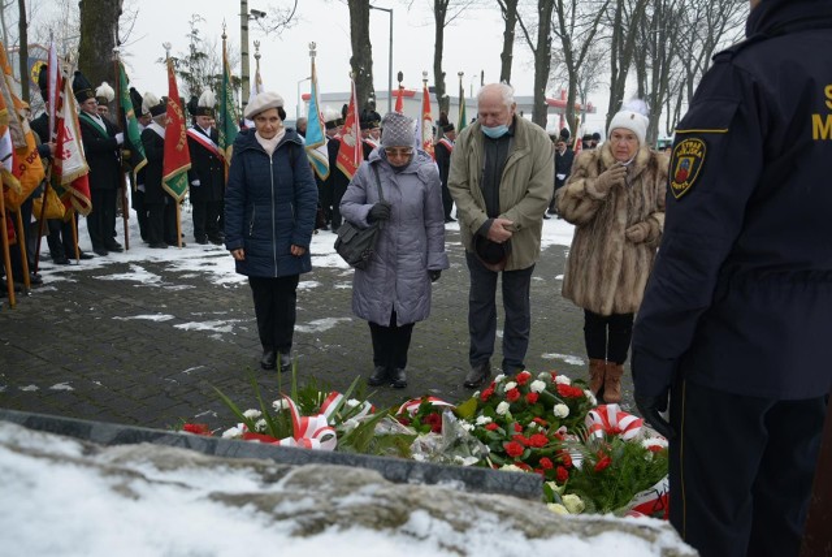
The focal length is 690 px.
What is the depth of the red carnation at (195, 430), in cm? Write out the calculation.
Endpoints: (182, 428), (212, 431)
Physical span ≈ 12.0 cm
Span in pixels = √((212 - 182)² + (431 - 428)²) = 30 px
Depth = focal length · physical span / span in pixels = 690 · 12.0 / 30 = 276.0 cm
